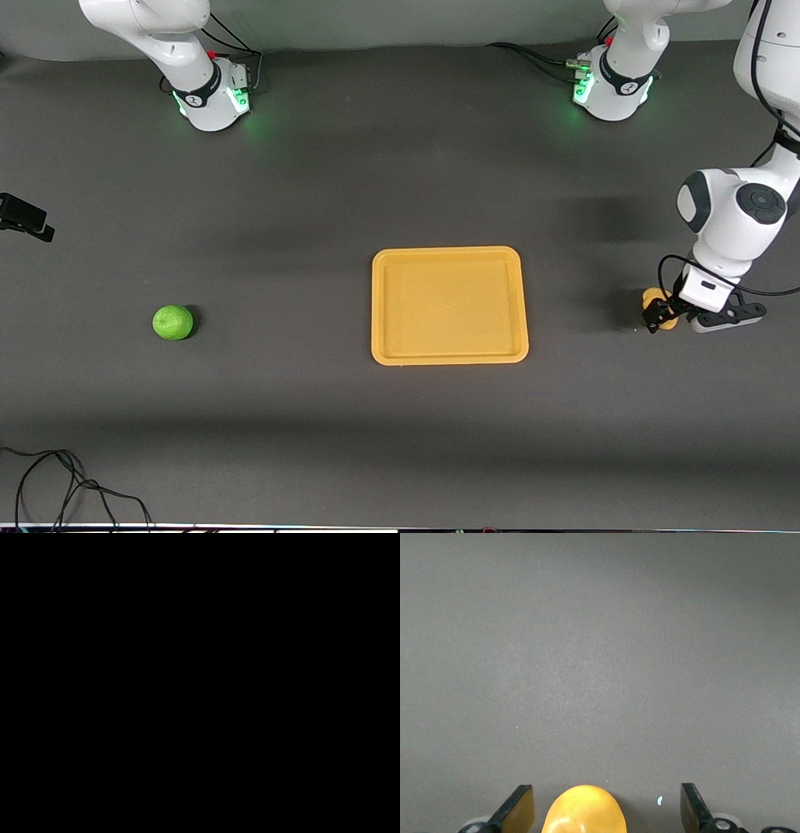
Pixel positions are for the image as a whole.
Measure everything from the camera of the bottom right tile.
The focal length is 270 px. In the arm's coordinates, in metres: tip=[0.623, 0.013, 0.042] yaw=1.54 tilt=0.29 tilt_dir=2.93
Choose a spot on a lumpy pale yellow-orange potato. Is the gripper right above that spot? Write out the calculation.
Lumpy pale yellow-orange potato: pixel (583, 827)
Where the gripper would land: (608, 799)
Error right in the picture ≈ -0.016 m
Error up in the picture ≈ -0.013 m
Picture right, in the arm's axes = (cos(yaw), sin(yaw)) = (cos(1.54), sin(1.54)) = (0.031, 1.000)
Picture up, in the arm's axes = (-sin(yaw), cos(yaw)) = (-1.000, 0.031)
Move = error right × picture right + error up × picture up = -0.016 × (0.031, 1.000) + (-0.013) × (-1.000, 0.031) = (0.013, -0.016) m
New position = tip + move = (0.623, 0.013) + (0.013, -0.016) = (0.636, -0.003) m
Length of the move = √(0.013² + (-0.016)²) = 0.021 m
Lined up (within 0.02 m)? 0.021 ≥ 0.02, so no
